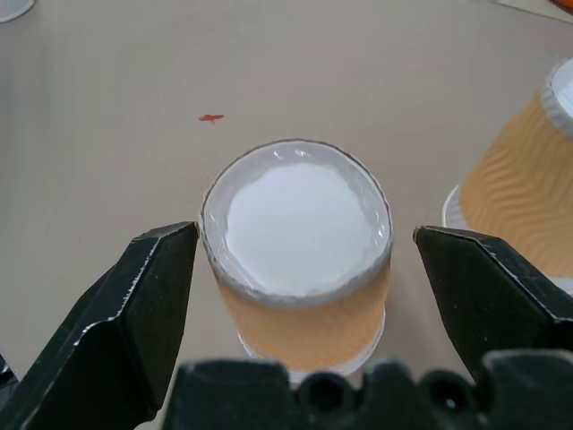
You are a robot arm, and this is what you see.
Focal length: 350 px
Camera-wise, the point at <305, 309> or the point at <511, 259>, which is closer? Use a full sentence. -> Depth-wise, of the point at <305, 309> and the point at <511, 259>, the nearer is the point at <511, 259>.
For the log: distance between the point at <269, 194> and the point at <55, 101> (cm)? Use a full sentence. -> The Euclidean distance from the point at <269, 194> to the point at <55, 101> measures 23.9 cm.
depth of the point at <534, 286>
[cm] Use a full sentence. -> The photo places the point at <534, 286> at a depth of 6.3 cm.
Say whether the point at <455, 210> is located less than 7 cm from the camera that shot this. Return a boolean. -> False
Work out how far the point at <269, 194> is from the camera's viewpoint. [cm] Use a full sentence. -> From the lens, the point at <269, 194> is about 10.8 cm away.
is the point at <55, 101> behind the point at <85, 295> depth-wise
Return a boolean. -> True
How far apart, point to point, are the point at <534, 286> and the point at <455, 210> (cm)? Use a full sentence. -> The segment joining the point at <534, 286> and the point at <455, 210> has a length of 10.5 cm.
